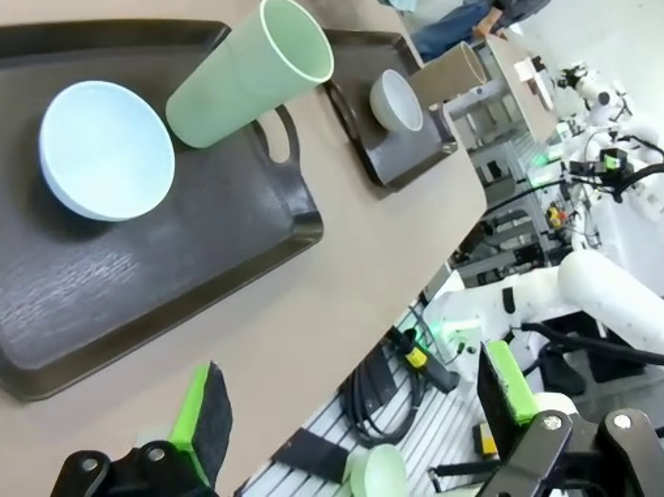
(1) Do you know how wide the green cup at (273, 59) is? Roughly is fine. Spell it out.
Solution: three inches
(2) I'm wondering how far the dark tray at (61, 291) is from the green cup at (273, 59). Roughly is fine. Spell it out.
Solution: ten inches
